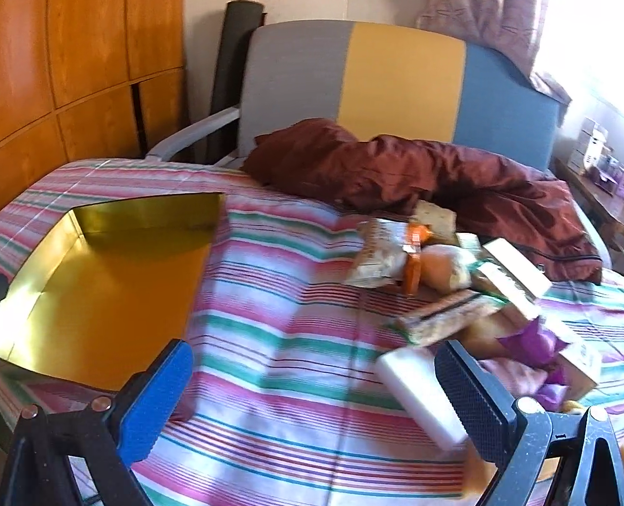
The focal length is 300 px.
Q1. Distance from camera to the wrapped bun at column 444, row 264: does it exceed 600 mm? (Y/N)
A1. N

Q2. Distance from camera to the white block at column 415, row 389: does it exceed 280 mm? (Y/N)
A2. N

Q3. Distance from camera to the maroon jacket at column 410, row 173: does it exceed 800 mm? (Y/N)
A3. N

Q4. Distance from camera to the green bar packet at column 449, row 317: does it exceed 100 mm? (Y/N)
A4. Y

Q5. Distance from camera to the flat box at column 516, row 264: does it exceed 680 mm? (Y/N)
A5. N

Q6. Distance from camera to the point at column 97, row 128: does it exceed 300 mm? (Y/N)
A6. Y

Q7. The crinkled packet at column 382, row 250 vs the point at column 192, row 93: is the first one farther from the camera? (Y/N)
A7. N

